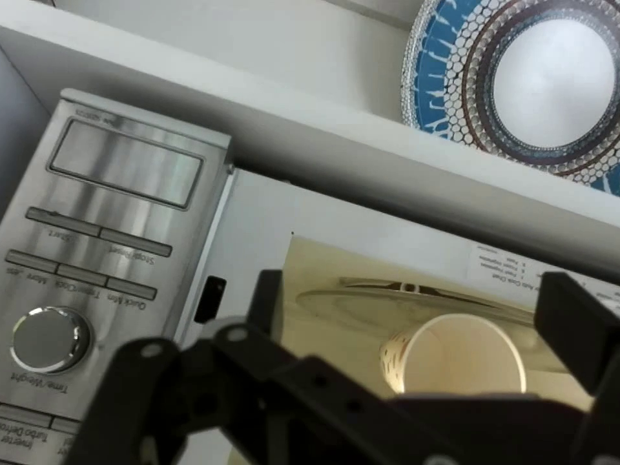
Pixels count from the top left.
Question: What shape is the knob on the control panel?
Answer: The knob is round.

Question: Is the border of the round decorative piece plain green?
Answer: No, it's patterned, with blue and white.

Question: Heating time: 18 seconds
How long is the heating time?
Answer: 18 seconds

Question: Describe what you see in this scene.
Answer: A microwave with a silver control panel sits below a white shelf edge, and a pale cup is near a shiny golden-looking surface. A round decorative piece with a blue and white patterned border is at the top right. Black gripper parts cover much of the bottom of the view.

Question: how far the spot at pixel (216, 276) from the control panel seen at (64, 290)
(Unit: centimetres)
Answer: 7.6 cm

